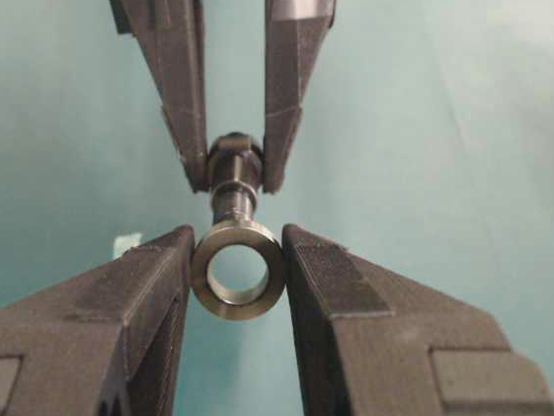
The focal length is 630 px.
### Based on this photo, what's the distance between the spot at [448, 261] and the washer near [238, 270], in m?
approximately 0.090 metres

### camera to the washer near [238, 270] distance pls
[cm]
approximately 24.8 centimetres

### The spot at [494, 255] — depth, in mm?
approximately 274 millimetres

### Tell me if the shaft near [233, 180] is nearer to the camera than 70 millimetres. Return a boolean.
false

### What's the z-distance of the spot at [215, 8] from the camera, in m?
approximately 0.339 metres

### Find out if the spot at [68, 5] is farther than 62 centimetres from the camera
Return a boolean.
false

